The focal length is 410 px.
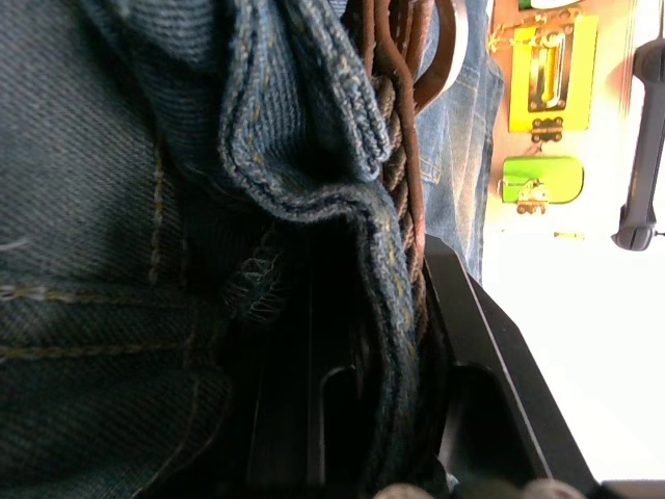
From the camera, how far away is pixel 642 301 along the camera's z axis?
577 mm

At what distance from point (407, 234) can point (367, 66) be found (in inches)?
1.06

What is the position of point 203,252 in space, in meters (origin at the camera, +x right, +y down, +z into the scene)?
(-0.024, 0.002, 0.076)

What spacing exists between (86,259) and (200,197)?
0.80 inches

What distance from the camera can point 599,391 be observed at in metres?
0.582

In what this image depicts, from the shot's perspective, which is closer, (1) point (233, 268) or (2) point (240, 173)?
(2) point (240, 173)

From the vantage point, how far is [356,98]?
5.6 cm

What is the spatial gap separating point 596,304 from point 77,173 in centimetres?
70.5

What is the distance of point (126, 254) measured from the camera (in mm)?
66

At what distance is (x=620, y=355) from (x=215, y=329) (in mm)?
686

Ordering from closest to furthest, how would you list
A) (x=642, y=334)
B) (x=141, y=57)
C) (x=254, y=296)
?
1. (x=141, y=57)
2. (x=254, y=296)
3. (x=642, y=334)

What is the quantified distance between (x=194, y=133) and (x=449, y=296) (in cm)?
4.6

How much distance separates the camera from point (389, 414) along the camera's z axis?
5.7 cm

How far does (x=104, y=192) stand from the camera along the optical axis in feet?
0.210

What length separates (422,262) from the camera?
6.7 centimetres

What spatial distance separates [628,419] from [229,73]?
2.355 feet

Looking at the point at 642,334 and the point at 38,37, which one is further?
the point at 642,334

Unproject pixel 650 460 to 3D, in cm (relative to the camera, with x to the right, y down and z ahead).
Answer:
(43.3, 29.6, 54.1)

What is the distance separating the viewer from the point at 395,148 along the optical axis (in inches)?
2.56

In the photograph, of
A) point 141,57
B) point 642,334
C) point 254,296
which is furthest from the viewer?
point 642,334

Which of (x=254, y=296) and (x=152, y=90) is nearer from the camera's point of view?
(x=152, y=90)

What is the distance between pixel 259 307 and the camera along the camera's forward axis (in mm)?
80

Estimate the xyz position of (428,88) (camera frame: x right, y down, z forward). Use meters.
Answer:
(0.020, -0.031, 0.082)
